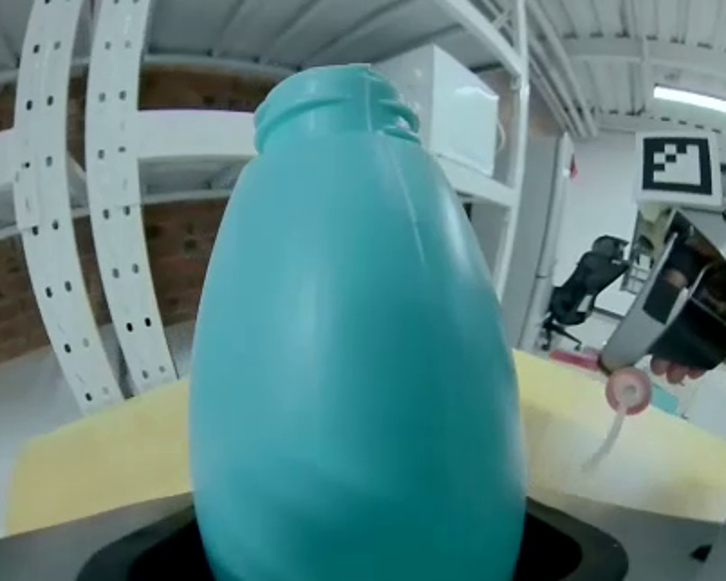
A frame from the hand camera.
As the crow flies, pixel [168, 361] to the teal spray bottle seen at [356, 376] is 13.1 in.
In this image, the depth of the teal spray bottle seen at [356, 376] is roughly 2.0 in.
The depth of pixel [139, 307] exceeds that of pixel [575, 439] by 1.8 in.
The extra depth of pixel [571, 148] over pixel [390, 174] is 52.7 in.
